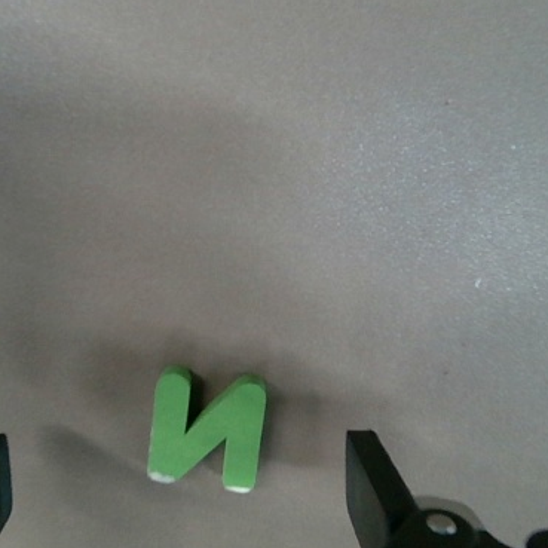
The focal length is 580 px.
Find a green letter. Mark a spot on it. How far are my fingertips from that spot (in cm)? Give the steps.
Where the fingertips would meet: pixel (178, 443), depth ≈ 16.4 cm
Green letter: pixel (233, 418), depth ≈ 15.0 cm
Ahead = object depth - fingertip depth = 15.0 - 16.4 = -1.4 cm
Right of the fingertips ≈ 1.5 cm
Down from the fingertips ≈ -1.2 cm
Total distance = √(ahead² + right² + down²) = √((-1.4)² + 1.5² + (-1.2)²) = 2.4 cm
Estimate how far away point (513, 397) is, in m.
0.154
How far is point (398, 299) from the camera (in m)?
0.152
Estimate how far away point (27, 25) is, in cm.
14.6
